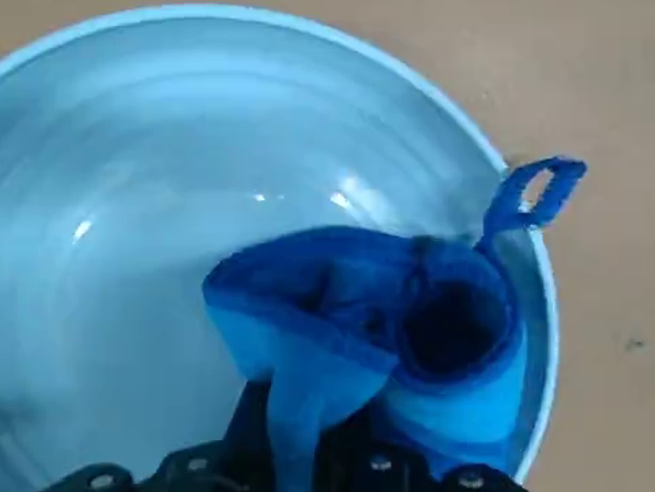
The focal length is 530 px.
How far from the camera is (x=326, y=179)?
16.3 cm

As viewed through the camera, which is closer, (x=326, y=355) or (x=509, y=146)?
(x=326, y=355)

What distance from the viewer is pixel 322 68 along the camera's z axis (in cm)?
14.6

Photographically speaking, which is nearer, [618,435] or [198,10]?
[198,10]

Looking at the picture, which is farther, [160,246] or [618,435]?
[618,435]

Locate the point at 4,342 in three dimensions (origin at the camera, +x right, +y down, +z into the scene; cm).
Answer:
(-10.0, 3.0, 16.5)

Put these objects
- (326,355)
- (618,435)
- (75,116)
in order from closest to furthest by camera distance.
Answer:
(326,355) → (75,116) → (618,435)

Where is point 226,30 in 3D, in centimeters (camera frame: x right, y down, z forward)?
(-2.7, -5.7, 13.9)

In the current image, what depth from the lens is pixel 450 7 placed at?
0.528 feet

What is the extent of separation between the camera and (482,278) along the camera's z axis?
0.152 meters

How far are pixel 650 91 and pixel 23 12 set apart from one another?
0.197 metres

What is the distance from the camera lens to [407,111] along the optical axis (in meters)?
0.148

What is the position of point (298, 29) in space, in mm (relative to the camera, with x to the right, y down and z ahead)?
(-7, -56, 135)

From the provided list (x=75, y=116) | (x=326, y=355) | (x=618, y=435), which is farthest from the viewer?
(x=618, y=435)

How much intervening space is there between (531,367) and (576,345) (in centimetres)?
3.6

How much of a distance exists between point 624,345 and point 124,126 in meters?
0.182

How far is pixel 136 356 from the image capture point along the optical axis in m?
0.170

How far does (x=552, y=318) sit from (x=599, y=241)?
45 millimetres

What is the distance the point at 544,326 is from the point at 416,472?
7.1 cm

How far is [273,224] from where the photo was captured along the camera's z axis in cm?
16.5

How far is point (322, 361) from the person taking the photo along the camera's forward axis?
125 millimetres

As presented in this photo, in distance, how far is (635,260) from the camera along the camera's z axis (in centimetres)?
17.9
